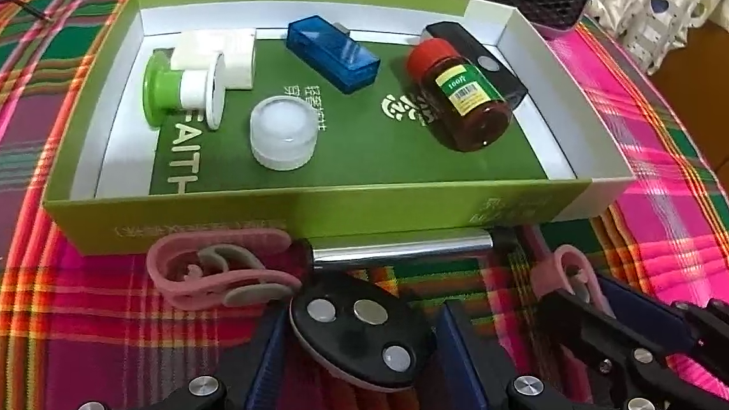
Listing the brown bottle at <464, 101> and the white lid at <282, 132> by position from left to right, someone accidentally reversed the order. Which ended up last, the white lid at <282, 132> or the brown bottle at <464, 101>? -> the white lid
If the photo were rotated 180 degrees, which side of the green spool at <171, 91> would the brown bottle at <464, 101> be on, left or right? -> left
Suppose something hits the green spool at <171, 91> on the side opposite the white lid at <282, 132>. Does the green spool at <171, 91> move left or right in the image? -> right
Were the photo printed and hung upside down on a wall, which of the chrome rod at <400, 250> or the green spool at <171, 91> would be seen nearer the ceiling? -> the chrome rod
